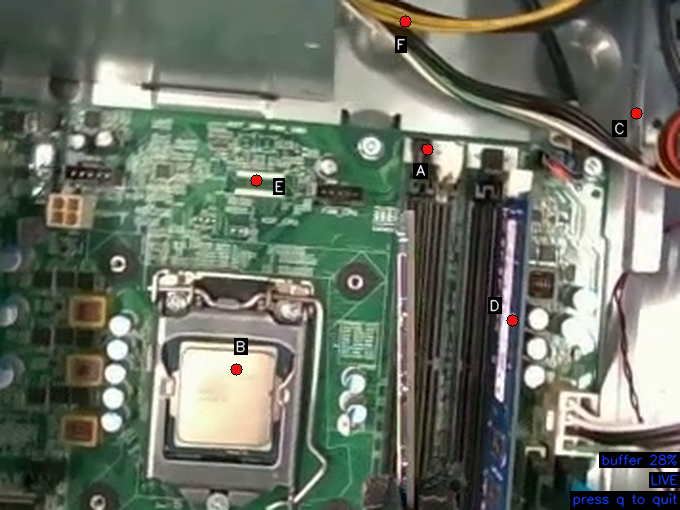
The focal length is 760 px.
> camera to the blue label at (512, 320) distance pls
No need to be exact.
9 inches
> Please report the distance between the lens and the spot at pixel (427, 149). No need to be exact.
9 inches
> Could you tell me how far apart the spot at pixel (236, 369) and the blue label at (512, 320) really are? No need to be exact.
3 inches
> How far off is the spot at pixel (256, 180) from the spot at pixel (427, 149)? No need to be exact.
2 inches
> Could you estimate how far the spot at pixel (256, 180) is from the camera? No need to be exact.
10 inches
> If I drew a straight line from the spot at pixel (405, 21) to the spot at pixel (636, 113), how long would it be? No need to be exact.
4 inches
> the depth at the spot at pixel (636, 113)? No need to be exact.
10 inches
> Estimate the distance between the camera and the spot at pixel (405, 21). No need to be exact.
9 inches
